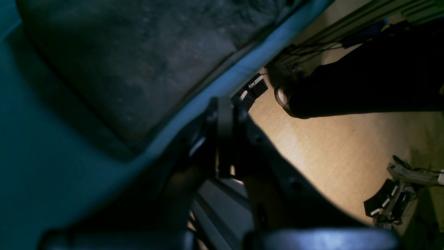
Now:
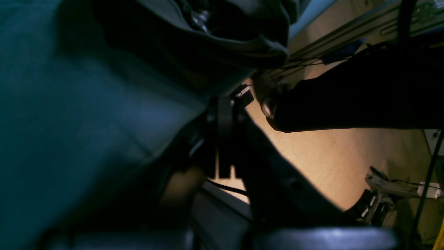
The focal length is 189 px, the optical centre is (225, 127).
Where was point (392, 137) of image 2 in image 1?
[417, 124]
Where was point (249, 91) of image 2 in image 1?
[262, 80]
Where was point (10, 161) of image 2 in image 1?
[35, 157]
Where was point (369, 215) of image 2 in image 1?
[390, 204]
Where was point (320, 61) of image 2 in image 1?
[339, 45]
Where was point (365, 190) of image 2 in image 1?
[387, 180]
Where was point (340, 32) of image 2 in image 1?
[361, 11]
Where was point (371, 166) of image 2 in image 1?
[393, 155]
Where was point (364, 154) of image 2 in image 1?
[386, 142]
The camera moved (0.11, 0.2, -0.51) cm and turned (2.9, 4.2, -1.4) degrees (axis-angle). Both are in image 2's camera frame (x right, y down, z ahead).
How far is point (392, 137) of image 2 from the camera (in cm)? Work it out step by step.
In image 1: (417, 124)
Lens distortion: small
With the camera's turn undone = (417, 124) rotated by (-2.9, -4.2, 1.4) degrees = (391, 138)
Disparity in x = 391 - 392 = -1 px, too small to triangulate
Estimated depth: about 182.7 cm
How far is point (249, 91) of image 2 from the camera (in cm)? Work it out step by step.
In image 1: (262, 80)
Lens distortion: small
With the camera's turn undone = (262, 80) rotated by (-2.9, -4.2, 1.4) degrees = (248, 91)
Disparity in x = 248 - 249 = -1 px, too small to triangulate
Estimated depth: about 114.5 cm
